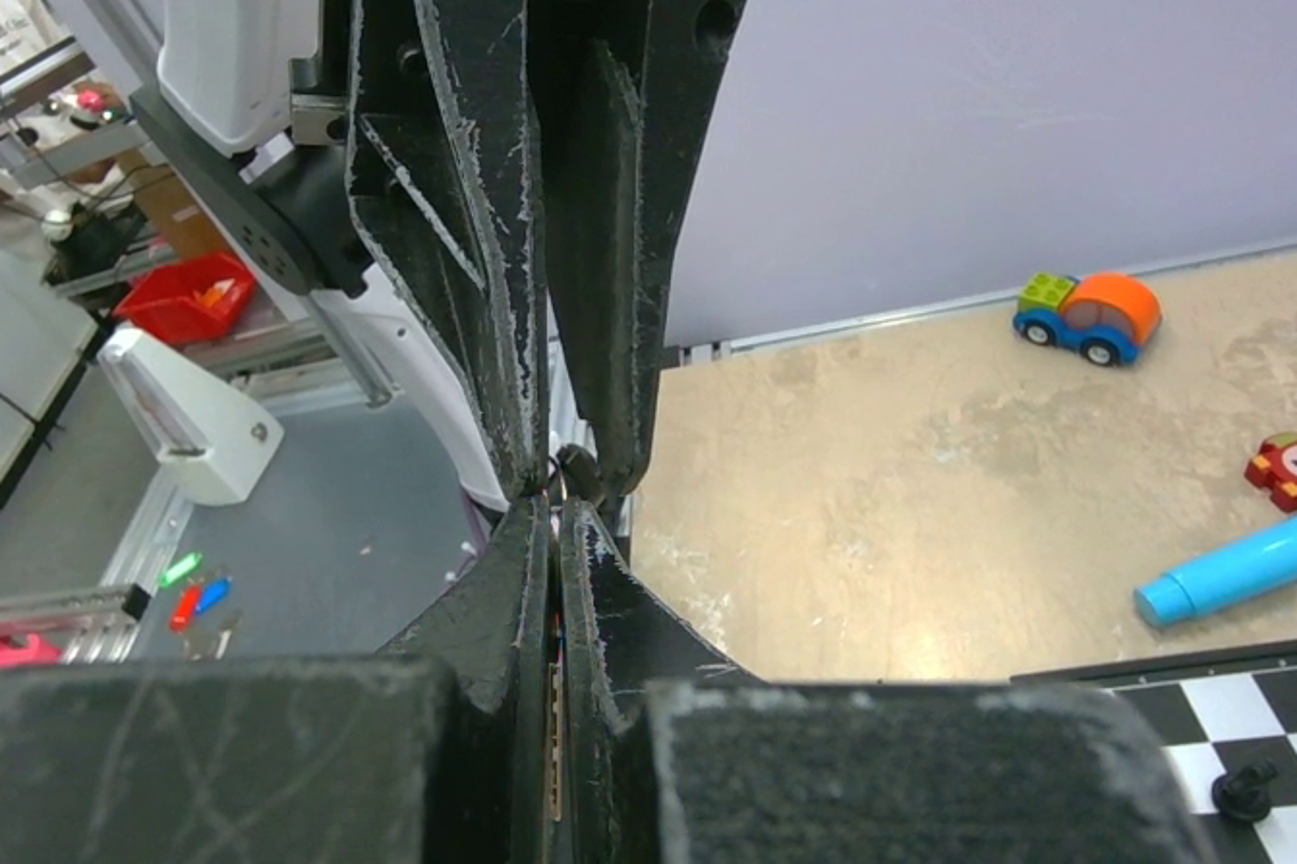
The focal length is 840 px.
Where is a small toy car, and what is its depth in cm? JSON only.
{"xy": [1098, 314], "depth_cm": 64.4}
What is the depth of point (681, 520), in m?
0.701
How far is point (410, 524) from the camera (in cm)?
79.3
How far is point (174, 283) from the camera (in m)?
1.292
